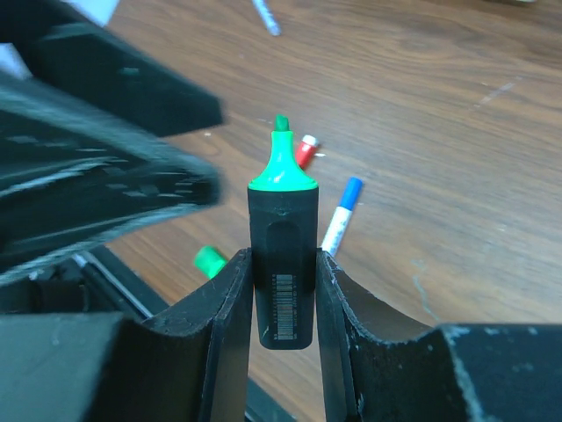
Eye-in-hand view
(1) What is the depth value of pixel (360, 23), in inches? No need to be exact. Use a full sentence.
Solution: Pixel (360, 23) sits 14 inches from the camera.
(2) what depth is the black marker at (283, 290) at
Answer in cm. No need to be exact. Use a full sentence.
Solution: The black marker at (283, 290) appears at a camera distance of 14 centimeters.
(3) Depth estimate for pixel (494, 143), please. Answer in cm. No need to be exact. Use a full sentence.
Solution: Relative to the camera, pixel (494, 143) sits at a depth of 28 centimeters.
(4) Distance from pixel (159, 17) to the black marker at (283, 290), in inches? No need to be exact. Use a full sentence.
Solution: A straight line from the black marker at (283, 290) to pixel (159, 17) would be 20 inches long.
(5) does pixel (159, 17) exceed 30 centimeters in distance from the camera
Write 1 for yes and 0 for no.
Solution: 1
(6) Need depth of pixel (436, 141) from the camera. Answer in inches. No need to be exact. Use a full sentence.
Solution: The z-distance from the camera to pixel (436, 141) is 12 inches.
